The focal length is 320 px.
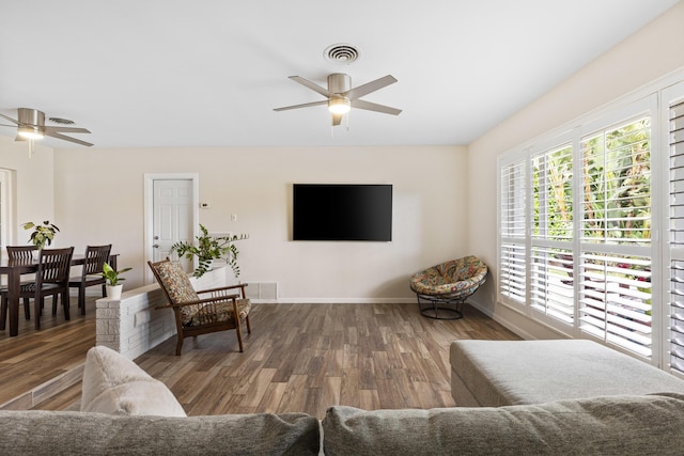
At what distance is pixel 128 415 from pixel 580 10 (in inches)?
109

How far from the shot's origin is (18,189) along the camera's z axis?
15.4ft

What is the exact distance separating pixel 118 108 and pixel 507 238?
4628 millimetres

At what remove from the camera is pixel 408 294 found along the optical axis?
501cm

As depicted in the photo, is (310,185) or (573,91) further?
(310,185)

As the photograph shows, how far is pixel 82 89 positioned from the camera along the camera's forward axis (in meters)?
2.95

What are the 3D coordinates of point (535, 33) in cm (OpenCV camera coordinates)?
(128, -128, 211)

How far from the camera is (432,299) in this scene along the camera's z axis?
421 cm

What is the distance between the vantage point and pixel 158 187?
5.18 metres

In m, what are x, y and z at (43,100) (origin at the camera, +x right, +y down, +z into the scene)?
(-2.98, -1.27, 3.20)

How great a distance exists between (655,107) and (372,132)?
9.41 feet

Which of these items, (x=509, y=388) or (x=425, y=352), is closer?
(x=509, y=388)

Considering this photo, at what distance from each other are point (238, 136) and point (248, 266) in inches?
78.1

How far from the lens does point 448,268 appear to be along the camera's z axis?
4734 millimetres

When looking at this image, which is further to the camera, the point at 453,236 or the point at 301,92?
the point at 453,236

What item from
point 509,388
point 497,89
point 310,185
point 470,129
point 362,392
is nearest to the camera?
point 509,388

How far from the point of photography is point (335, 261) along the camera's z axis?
5.03m

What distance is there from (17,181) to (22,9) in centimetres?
408

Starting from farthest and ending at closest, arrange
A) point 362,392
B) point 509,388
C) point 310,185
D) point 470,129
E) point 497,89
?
1. point 310,185
2. point 470,129
3. point 497,89
4. point 362,392
5. point 509,388

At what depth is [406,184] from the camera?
5012 millimetres

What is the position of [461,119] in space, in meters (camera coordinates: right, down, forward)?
(1.40, -1.28, 3.77)

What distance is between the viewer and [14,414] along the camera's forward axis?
62 cm

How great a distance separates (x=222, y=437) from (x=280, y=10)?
2.13 metres
